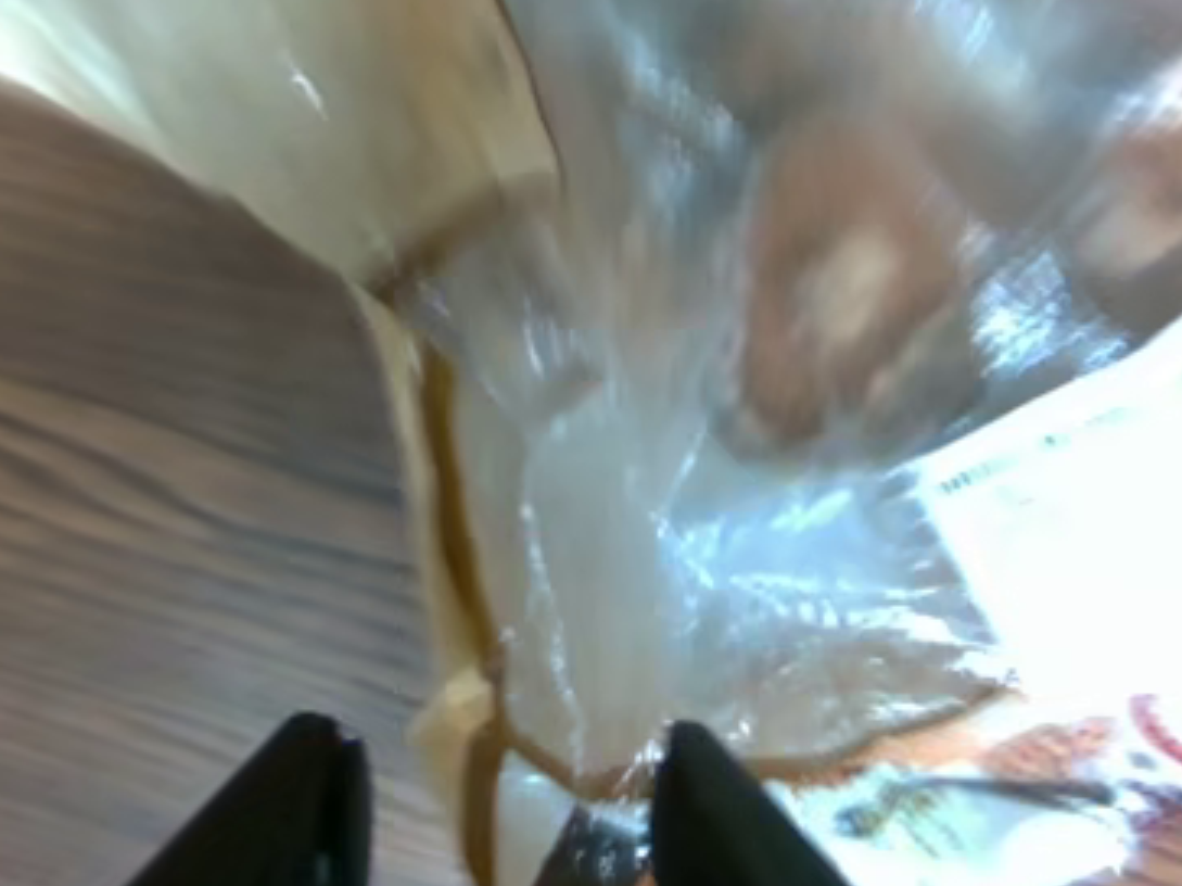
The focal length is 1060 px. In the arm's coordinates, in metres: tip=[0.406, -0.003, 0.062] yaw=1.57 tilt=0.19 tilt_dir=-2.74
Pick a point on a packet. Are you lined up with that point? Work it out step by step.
Packet: pixel (965, 428)
Where the gripper would land: (512, 614)
Gap right in the image ≈ 0.049 m
Gap up in the image ≈ 0.024 m
Image right, in the arm's axes = (cos(yaw), sin(yaw)) = (cos(1.57), sin(1.57)) = (0.001, 1.000)
Image up, in the arm's axes = (-sin(yaw), cos(yaw)) = (-1.000, 0.001)
Move = gap right · image right + gap up · image up = 0.049 · (0.001, 1.000) + 0.024 · (-1.000, 0.001) = (-0.024, 0.049) m
Goal = tip + move = (0.406, -0.003) + (-0.024, 0.049) = (0.382, 0.046) m
Distance to move = √((-0.024)² + 0.049²) = 0.055 m
Lined up (within 0.02 m)? 0.055 ≥ 0.02, so no
